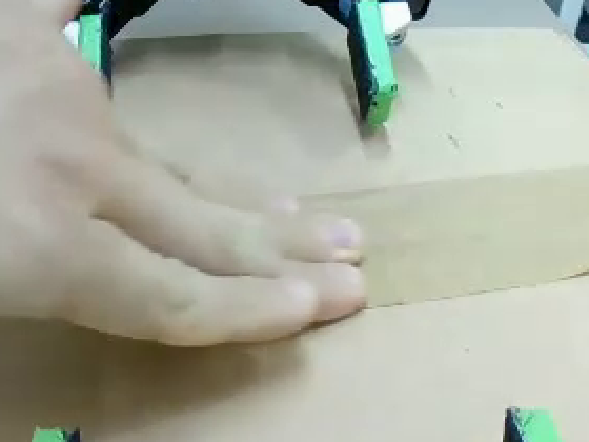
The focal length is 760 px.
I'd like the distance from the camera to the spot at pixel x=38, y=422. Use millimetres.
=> 155
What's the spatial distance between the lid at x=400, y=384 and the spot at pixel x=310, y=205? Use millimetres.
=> 75
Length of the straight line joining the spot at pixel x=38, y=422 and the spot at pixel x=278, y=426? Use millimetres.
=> 52
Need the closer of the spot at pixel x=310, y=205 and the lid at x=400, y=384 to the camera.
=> lid at x=400, y=384
